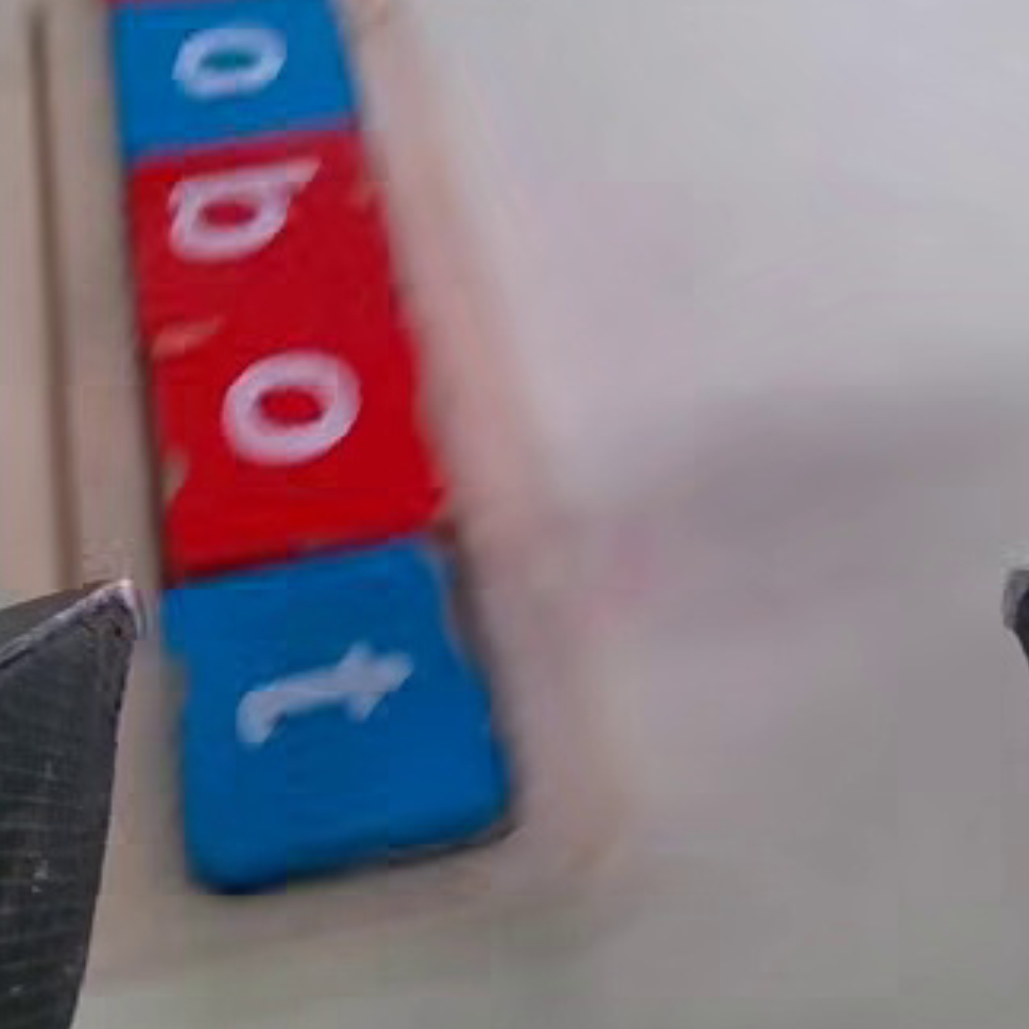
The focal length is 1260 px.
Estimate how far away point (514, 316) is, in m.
0.167
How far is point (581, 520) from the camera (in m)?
0.151
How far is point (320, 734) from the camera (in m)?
0.130
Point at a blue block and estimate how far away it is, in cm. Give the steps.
Location: (339, 737)
Edge pixels: (294, 565), (359, 864)
Size in the image = √((359 − 294)² + (864 − 565)²) = 306 px
Real size ≈ 3.3 cm
Depth = focal length × real size ÷ size in the image = 1260 × 3.3 ÷ 306 = 13.6 cm
